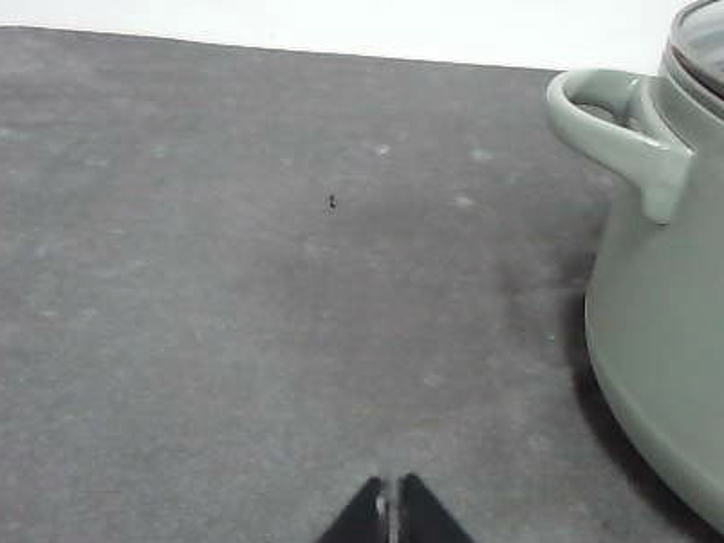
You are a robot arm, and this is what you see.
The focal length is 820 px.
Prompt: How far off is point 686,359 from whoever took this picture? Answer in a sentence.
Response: Point 686,359 sits about 24.2 cm away.

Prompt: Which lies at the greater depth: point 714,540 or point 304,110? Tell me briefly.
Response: Looks like point 304,110.

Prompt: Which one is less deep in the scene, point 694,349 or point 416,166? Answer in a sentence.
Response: The closer one is point 694,349.

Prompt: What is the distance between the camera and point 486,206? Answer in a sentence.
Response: It's roughly 48.3 cm from the lens.

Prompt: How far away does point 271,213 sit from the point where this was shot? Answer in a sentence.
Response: It's roughly 45.9 cm from the lens.

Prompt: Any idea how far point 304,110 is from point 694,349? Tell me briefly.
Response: Roughly 41.6 cm in a straight line.

